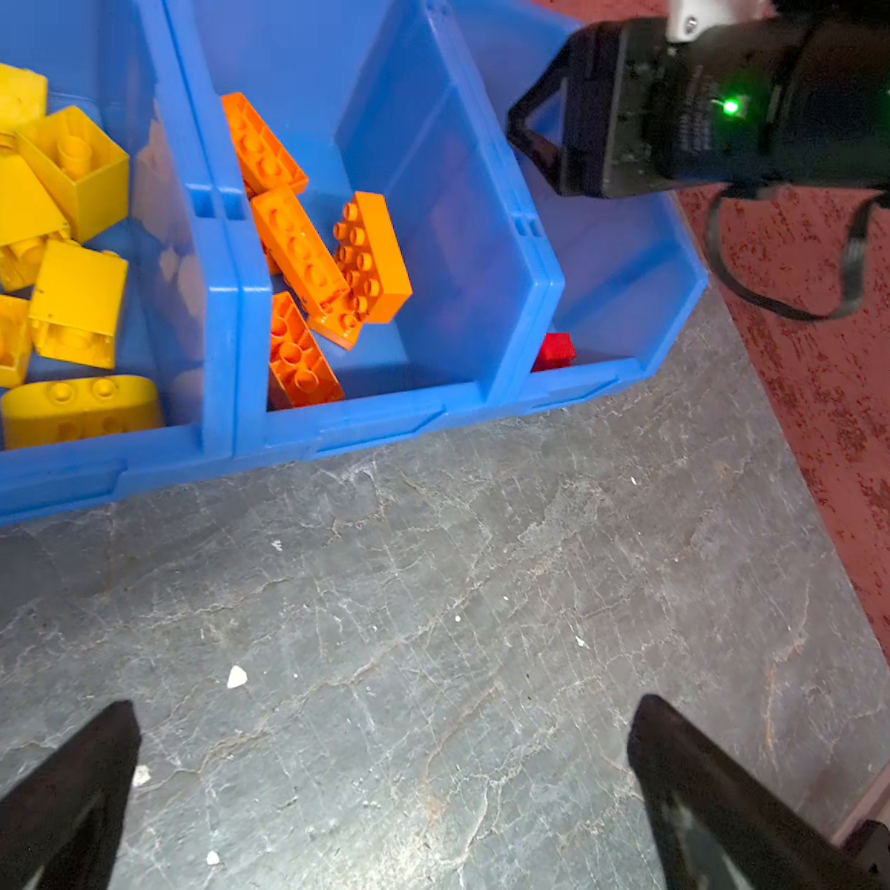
How far are the gripper fingertips from the long orange lego seen at column 302, row 378? 200 mm.
left/right + up/down from the gripper's centerline to the blue bin seen at column 357, row 76 Left 12 mm and up 140 mm.
Would the gripper still be short of the blue bin seen at column 357, row 76 after advancing 800 mm in the direction it points? Nope.
